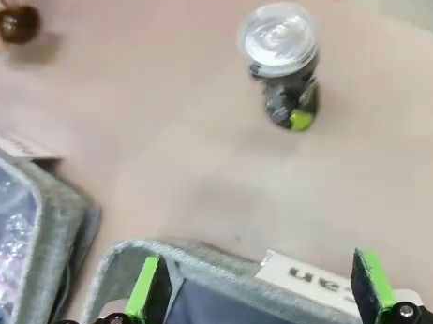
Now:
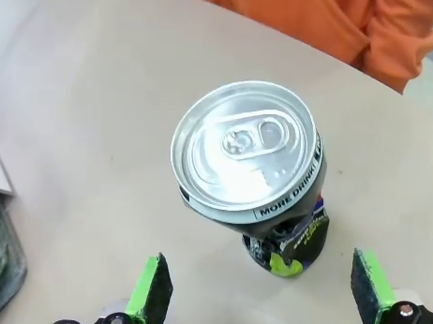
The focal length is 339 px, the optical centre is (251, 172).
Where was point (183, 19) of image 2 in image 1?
out of view
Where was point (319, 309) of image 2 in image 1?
[330, 144]
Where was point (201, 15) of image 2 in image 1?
out of view
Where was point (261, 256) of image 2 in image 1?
[284, 118]
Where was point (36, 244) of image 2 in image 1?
[101, 185]
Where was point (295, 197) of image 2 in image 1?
[313, 53]
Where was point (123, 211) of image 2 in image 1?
[169, 129]
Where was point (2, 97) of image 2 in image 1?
[7, 94]
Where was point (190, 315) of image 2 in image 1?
[248, 177]
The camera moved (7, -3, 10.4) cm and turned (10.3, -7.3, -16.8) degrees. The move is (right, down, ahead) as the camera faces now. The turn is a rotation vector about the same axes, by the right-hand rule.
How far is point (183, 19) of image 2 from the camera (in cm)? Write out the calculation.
In image 1: out of view, so can't triangulate
Estimated depth ≈ 36.7 cm
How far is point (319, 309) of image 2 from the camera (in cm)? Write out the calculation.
In image 1: (330, 144)
Lens distortion: too large to triangulate
Estimated depth ≈ 20.6 cm
